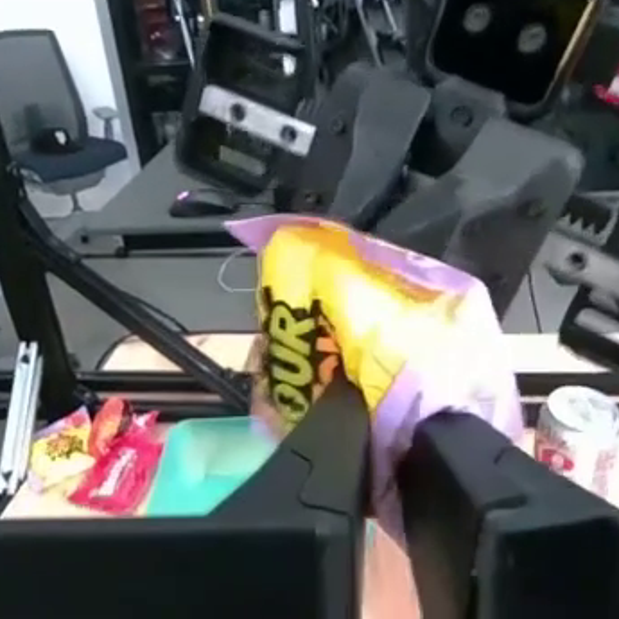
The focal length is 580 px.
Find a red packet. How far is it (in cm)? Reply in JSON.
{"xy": [110, 492], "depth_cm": 55.8}
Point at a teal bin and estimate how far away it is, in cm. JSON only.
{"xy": [217, 449], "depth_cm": 57.6}
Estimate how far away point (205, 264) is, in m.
3.079
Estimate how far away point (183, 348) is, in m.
0.621
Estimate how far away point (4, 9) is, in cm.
297.0
